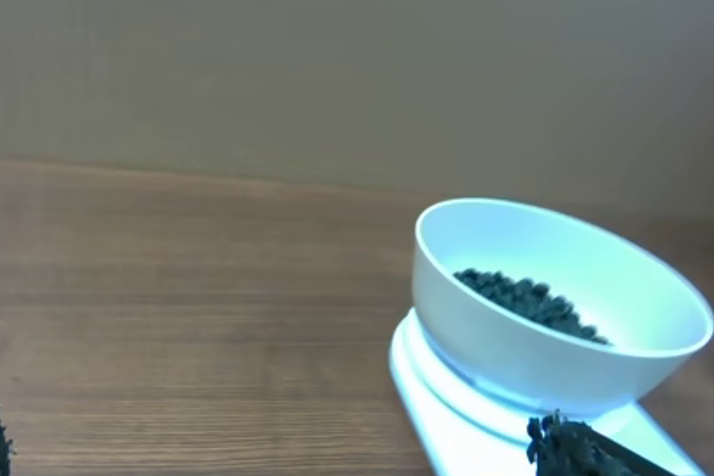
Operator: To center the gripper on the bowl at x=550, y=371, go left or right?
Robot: right
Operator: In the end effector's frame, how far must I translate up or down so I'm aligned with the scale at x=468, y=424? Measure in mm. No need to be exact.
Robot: down: 157 mm
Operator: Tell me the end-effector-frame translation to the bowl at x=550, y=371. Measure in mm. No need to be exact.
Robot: right: 130 mm, down: 106 mm, forward: 151 mm
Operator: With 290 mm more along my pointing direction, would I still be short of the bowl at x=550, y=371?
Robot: no
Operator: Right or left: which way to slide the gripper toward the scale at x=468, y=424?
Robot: right
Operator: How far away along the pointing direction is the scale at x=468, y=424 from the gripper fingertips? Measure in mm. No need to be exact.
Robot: 169 mm
